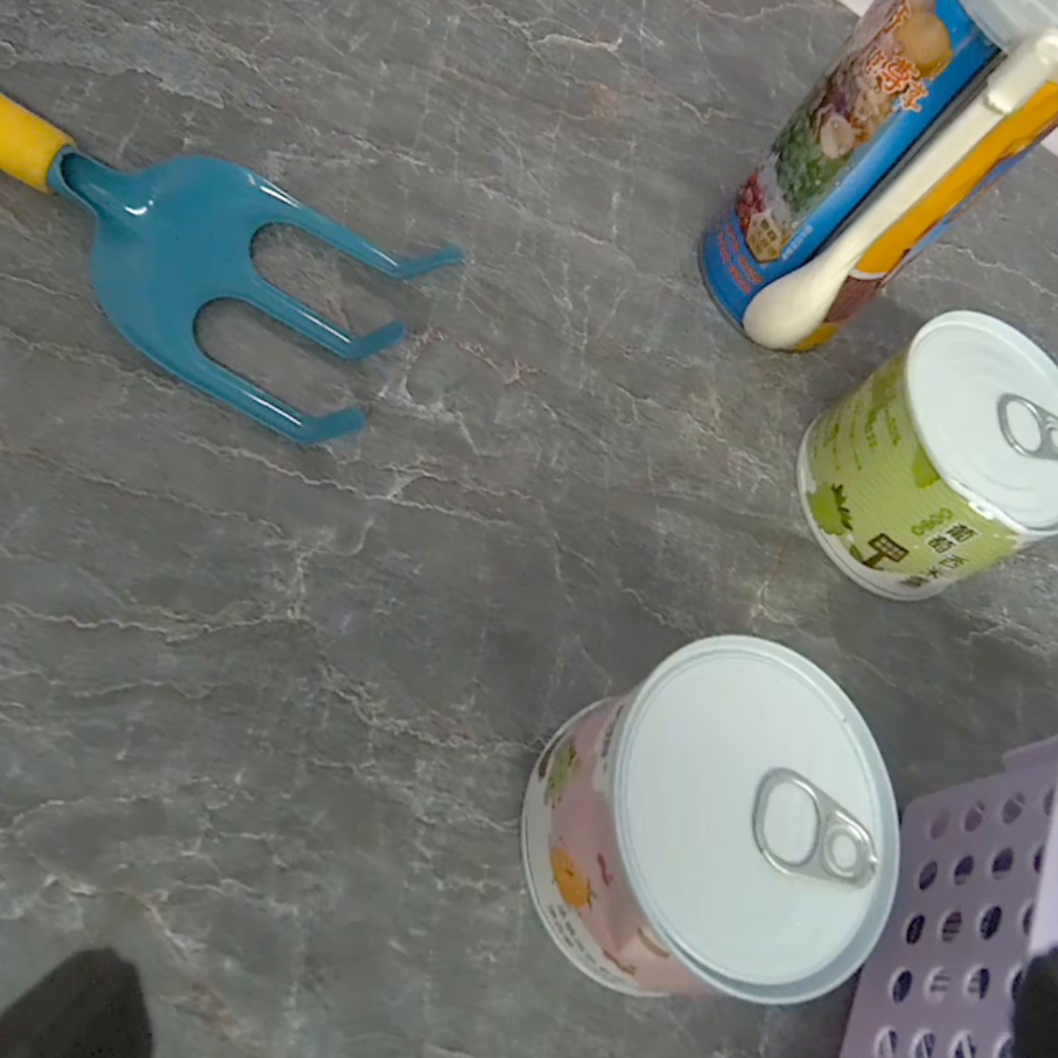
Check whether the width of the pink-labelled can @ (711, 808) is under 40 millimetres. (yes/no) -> no
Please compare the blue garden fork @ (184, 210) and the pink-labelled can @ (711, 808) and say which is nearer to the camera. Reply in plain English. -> Comparing the blue garden fork @ (184, 210) and the pink-labelled can @ (711, 808), the smaller distance from the camera belongs to the pink-labelled can.
